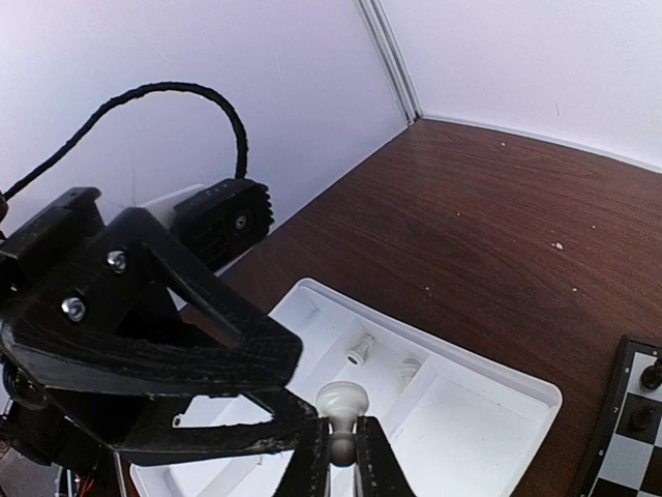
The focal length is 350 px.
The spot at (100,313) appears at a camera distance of 8.7 cm.
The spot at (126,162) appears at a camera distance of 43.4 cm.
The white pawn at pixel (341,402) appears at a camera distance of 9.0 cm.
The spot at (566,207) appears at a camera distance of 32.8 cm.
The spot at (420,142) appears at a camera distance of 55.2 cm.
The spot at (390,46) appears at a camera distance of 57.5 cm.
